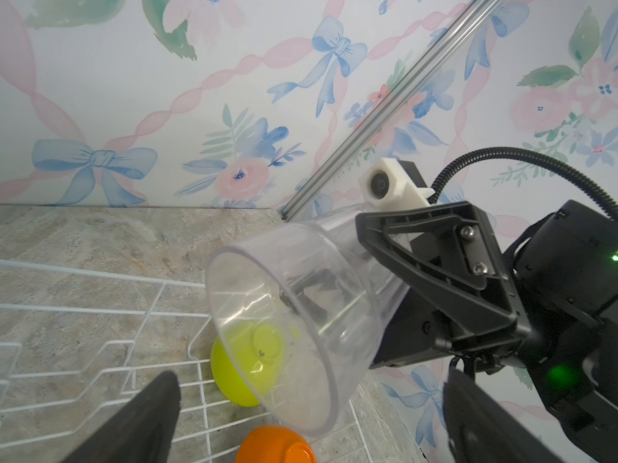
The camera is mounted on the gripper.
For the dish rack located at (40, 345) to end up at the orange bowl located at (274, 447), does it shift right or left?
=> right
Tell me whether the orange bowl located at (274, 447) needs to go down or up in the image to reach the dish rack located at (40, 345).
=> up
